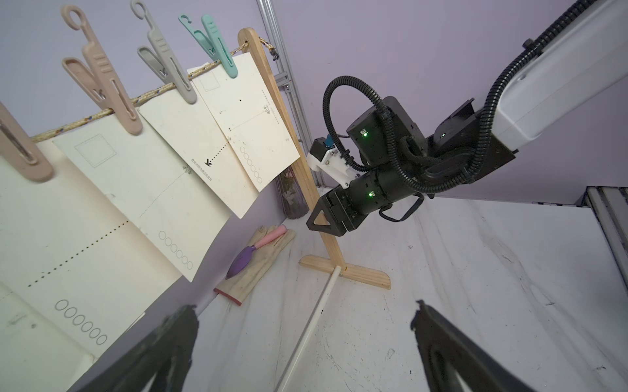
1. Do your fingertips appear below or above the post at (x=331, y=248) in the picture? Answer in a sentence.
In the picture, the fingertips are below the post at (x=331, y=248).
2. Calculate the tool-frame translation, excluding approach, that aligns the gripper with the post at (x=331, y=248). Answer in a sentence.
The alignment correction needed for the post at (x=331, y=248) in the end effector's frame is 4.8 cm right and 22.7 cm down.
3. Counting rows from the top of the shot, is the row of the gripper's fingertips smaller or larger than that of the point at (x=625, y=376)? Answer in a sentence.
The row number is smaller for the gripper's fingertips.
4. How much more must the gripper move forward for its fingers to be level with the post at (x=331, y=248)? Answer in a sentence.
The axial distance from the jaws to the post at (x=331, y=248) is 31.1 cm.
